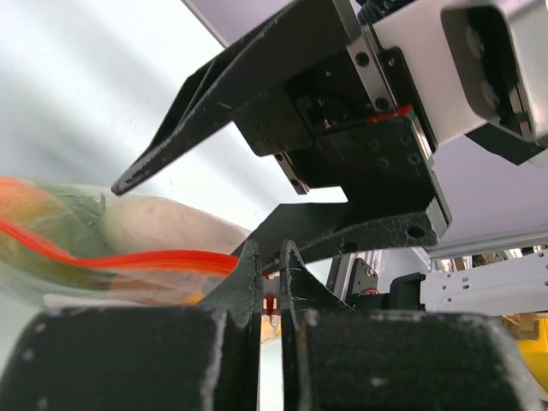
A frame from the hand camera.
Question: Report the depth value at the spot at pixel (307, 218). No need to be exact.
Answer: 18 cm

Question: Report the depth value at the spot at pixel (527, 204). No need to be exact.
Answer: 67 cm

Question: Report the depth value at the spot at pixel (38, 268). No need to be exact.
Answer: 27 cm

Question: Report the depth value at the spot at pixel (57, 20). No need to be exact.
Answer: 36 cm

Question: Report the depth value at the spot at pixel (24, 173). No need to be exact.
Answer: 30 cm

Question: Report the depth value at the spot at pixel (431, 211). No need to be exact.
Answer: 14 cm

